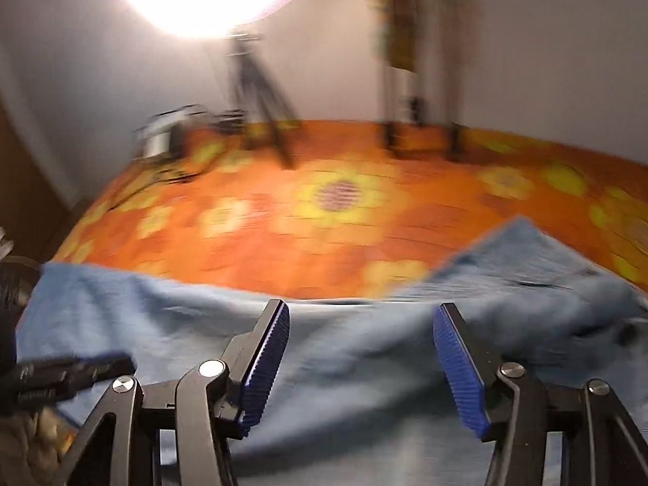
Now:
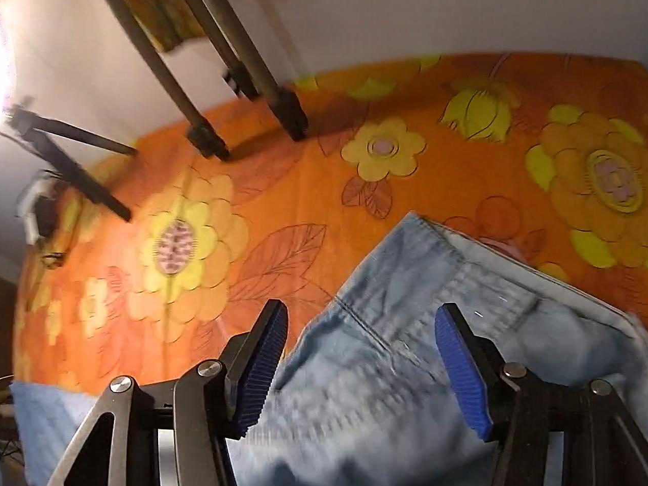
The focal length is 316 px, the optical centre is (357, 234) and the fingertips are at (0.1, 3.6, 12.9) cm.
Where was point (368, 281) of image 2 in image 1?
[492, 245]
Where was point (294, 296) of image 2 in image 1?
[438, 243]
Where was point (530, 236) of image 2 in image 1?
[587, 249]
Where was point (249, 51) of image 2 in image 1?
[443, 91]
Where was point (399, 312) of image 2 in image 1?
[508, 265]
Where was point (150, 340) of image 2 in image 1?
[289, 250]
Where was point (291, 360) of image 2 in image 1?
[430, 276]
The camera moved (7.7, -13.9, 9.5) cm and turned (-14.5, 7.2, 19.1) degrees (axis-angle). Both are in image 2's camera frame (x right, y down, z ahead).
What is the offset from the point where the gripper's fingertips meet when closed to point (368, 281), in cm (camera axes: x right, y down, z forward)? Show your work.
Match in image 1: (492, 245)
Lens distortion: small
Without the rotation = (492, 245) rotated by (14.5, -7.2, -19.1) degrees = (435, 128)
Parallax in y = 128 - 281 = -153 px
Pixels from centre = 128 - 234 = -106 px
Depth = (focal length * move down - pixels from centre * move ahead) / parallax = (316 * (-13.9) - (-106) * 9.5) / (-153) = (-4392.4 - (-1007)) / (-153) = -3385.4 / (-153) = 22.1 cm
Right of the camera = (x - centre x) * depth / focal length = (368 - 357) * 22.1 / 316 = 0.8 cm
Down from the camera = (y - centre y) * depth / focal length = (281 - 234) * 22.1 / 316 = 3.3 cm
From the fingertips = (right, down, depth) - fingertips = (0.8, 3.3, 22.1) - (0.1, 3.6, 12.9) = (0.7, -0.3, 9.2) cm
Would the fingertips close on that exact spot? no
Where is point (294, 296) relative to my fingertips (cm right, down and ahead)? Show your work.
Match in image 1: (438, 243)
Lens distortion: small
Without the rotation = (438, 243) rotated by (14.5, -7.2, -19.1) degrees = (384, 143)
Parallax in y = 143 - 296 = -153 px
Pixels from centre = 143 - 234 = -91 px
Depth = (focal length * move down - pixels from centre * move ahead) / parallax = (316 * (-13.9) - (-91) * 9.5) / (-153) = (-4392.4 - (-864.5)) / (-153) = -3527.9 / (-153) = 23.1 cm
Right of the camera = (x - centre x) * depth / focal length = (294 - 357) * 23.1 / 316 = -4.6 cm
Down from the camera = (y - centre y) * depth / focal length = (296 - 234) * 23.1 / 316 = 4.5 cm
From the fingertips = (right, down, depth) - fingertips = (-4.6, 4.5, 23.1) - (0.1, 3.6, 12.9) = (-4.7, 0.9, 10.2) cm
Would the fingertips close on that exact spot? no
